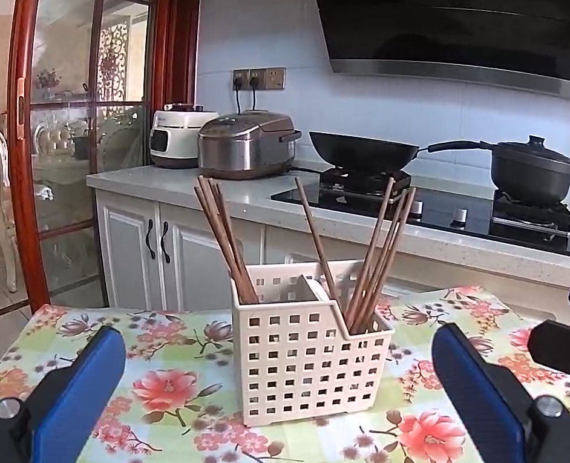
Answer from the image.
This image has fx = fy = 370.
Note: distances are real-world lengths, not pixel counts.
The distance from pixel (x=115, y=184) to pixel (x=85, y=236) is 44cm.
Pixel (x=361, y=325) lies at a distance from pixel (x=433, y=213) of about 54cm.
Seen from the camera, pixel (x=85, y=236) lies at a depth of 144cm.
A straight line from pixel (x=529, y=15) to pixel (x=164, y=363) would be 115cm long.
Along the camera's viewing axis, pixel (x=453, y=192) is 111cm out.
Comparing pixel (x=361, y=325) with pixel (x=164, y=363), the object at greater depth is pixel (x=164, y=363).
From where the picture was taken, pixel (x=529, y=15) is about 73cm away.
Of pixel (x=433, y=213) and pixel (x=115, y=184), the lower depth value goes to pixel (x=433, y=213).
